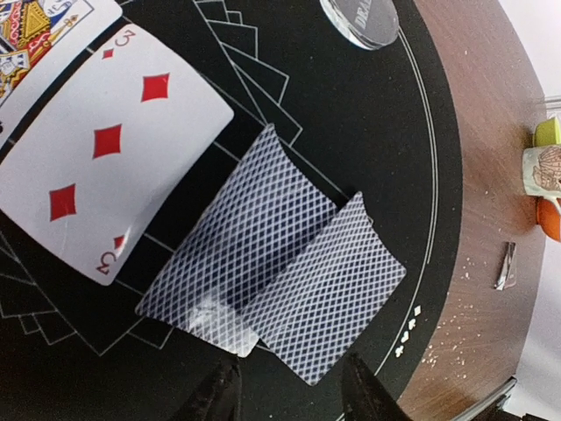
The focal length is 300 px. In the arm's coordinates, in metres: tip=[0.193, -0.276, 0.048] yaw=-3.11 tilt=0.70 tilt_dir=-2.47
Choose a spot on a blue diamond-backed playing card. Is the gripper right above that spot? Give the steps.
Blue diamond-backed playing card: pixel (267, 210)
Where the gripper would land: (248, 335)
Gap right in the picture ≈ 0.010 m
Gap up in the picture ≈ 0.055 m
Picture right, in the arm's axes = (cos(yaw), sin(yaw)) = (cos(-3.11), sin(-3.11)) = (-1.000, -0.032)
Picture up, in the arm's axes = (-sin(yaw), cos(yaw)) = (0.032, -1.000)
Move = gap right × picture right + gap up × picture up = 0.010 × (-1.000, -0.032) + 0.055 × (0.032, -1.000) = (-0.008, -0.055) m
Target = tip + move = (0.193, -0.276) + (-0.008, -0.055) = (0.185, -0.331) m
Distance to move = √((-0.008)² + (-0.055)²) = 0.056 m
Lined up (within 0.02 m)? 0.056 ≥ 0.02, so no
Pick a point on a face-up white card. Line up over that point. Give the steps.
Face-up white card: pixel (88, 175)
Where the gripper would land: (248, 335)
Gap right in the picture ≈ -0.062 m
Gap up in the picture ≈ 0.068 m
Picture right, in the arm's axes = (cos(yaw), sin(yaw)) = (cos(-3.11), sin(-3.11)) = (-1.000, -0.032)
Picture up, in the arm's axes = (-sin(yaw), cos(yaw)) = (0.032, -1.000)
Move = gap right × picture right + gap up × picture up = -0.062 × (-1.000, -0.032) + 0.068 × (0.032, -1.000) = (0.064, -0.066) m
Target = tip + move = (0.193, -0.276) + (0.064, -0.066) = (0.257, -0.342) m
Distance to move = √(0.064² + (-0.066)²) = 0.092 m
Lined up to begin with (within 0.02 m)? 0.092 ≥ 0.02, so no
